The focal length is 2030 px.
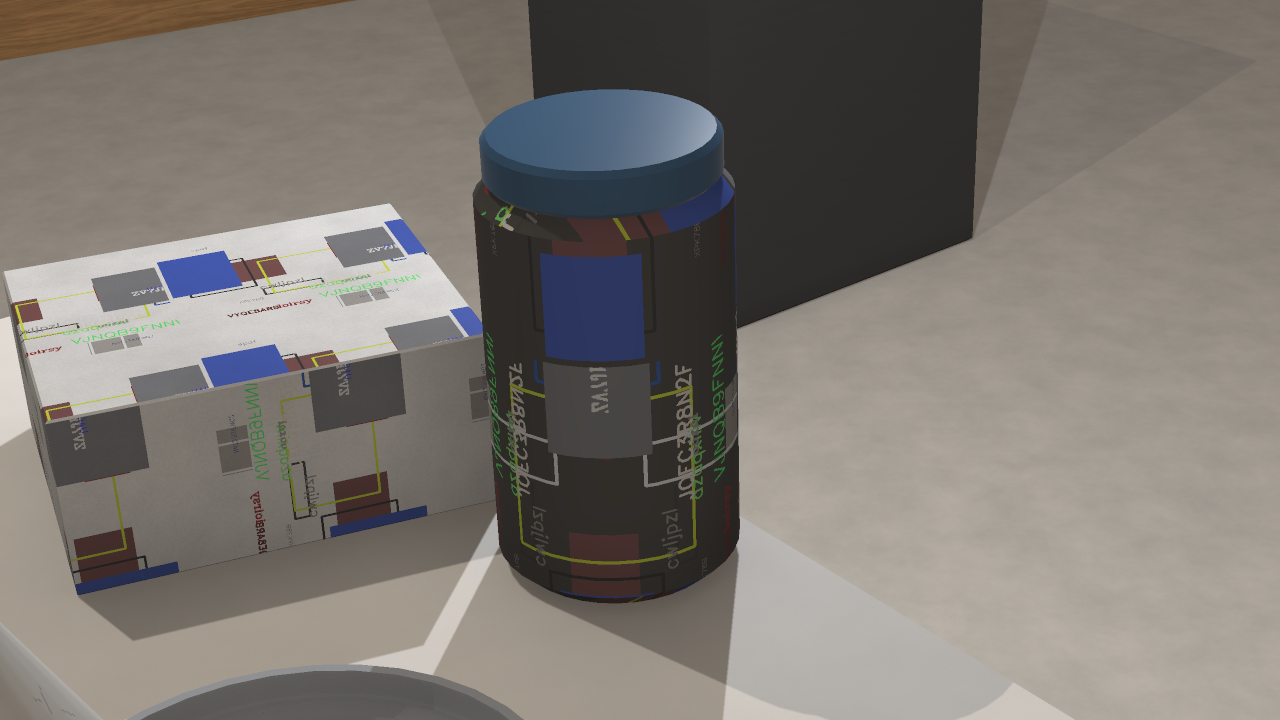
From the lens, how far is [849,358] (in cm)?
224.6

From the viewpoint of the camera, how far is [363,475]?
27.17 inches

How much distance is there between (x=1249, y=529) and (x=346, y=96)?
5.409 feet

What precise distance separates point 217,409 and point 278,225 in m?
0.13

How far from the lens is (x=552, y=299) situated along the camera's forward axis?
23.72 inches

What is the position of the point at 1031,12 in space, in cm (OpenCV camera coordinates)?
(64.1, -56.9, 333.4)

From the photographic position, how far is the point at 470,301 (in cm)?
241.2

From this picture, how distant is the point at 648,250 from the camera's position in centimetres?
59.4

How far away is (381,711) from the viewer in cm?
56.6

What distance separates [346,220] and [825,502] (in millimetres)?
1247

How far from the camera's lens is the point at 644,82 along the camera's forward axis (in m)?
2.26

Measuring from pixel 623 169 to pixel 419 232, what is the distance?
203.8cm

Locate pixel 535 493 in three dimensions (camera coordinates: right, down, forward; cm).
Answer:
(-3.3, 4.2, 63.9)

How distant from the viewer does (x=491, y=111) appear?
3.00m

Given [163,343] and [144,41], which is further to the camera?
[144,41]

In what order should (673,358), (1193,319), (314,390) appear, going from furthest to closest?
(1193,319) > (314,390) > (673,358)

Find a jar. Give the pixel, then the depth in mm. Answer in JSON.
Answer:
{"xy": [610, 341], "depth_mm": 605}

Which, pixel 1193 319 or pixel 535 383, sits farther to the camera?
pixel 1193 319
